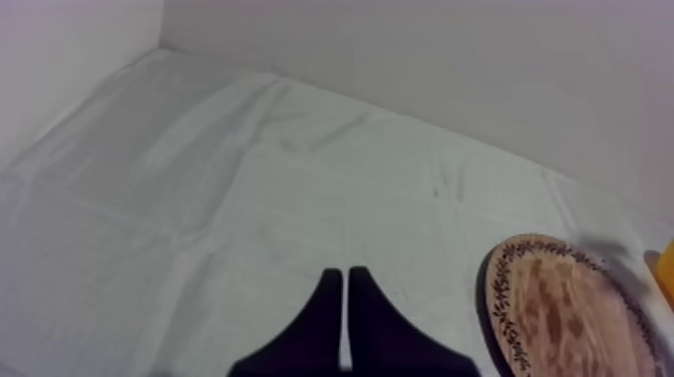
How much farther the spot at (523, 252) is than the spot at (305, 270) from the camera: 7.3 cm.
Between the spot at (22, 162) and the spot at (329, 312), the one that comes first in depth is the spot at (329, 312).
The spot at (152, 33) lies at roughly 61.0 cm from the camera.
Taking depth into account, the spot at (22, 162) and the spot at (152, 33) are 36.2 cm apart.
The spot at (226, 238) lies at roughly 35.6 cm from the camera.
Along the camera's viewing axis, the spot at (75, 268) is 28.5 cm out.
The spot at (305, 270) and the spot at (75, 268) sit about 21.4 cm from each other.
